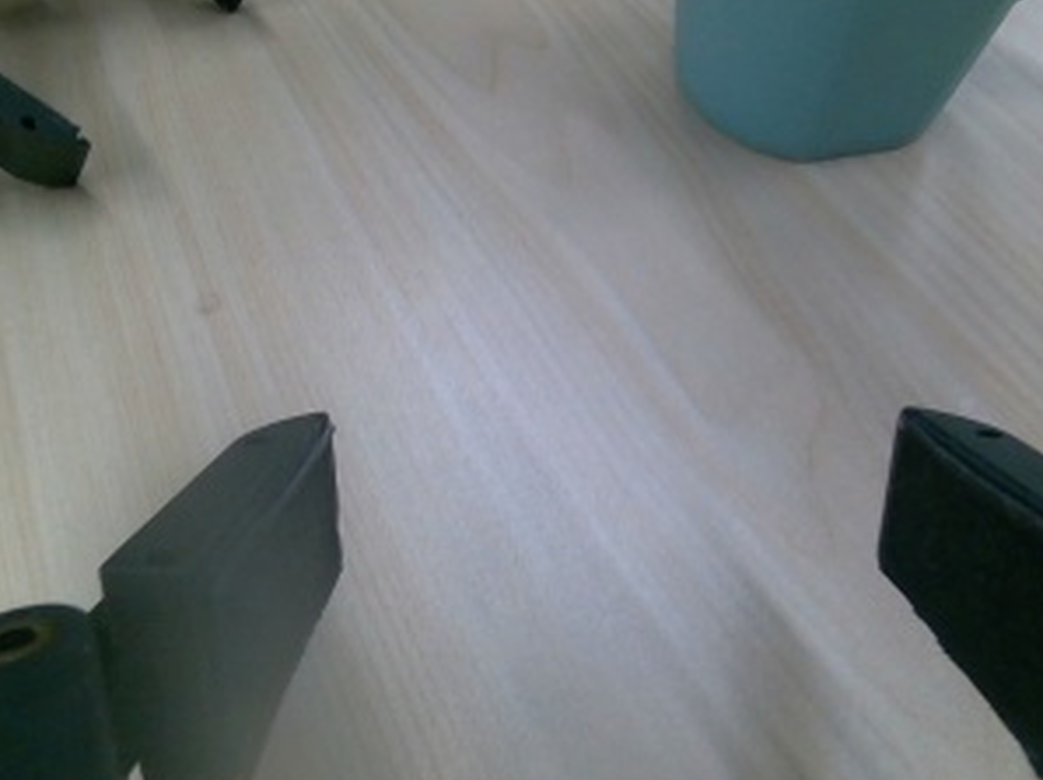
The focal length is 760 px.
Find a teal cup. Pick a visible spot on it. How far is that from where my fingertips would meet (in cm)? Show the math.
Where the fingertips would meet: at (605, 452), depth: about 11.2 cm
Teal cup: at (820, 71), depth: about 16.6 cm
Ahead = object depth - fingertip depth = 16.6 - 11.2 = 5.4 cm
Right of the fingertips: about 5.2 cm
Down from the fingertips: about -8.0 cm
Distance = sqrt(ahead^2 + right^2 + down^2) = sqrt(5.4^2 + 5.2^2 + (-8.0)^2) = 11.0 cm
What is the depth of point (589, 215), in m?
0.181
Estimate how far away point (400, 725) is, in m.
0.125
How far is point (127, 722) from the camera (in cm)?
6.5
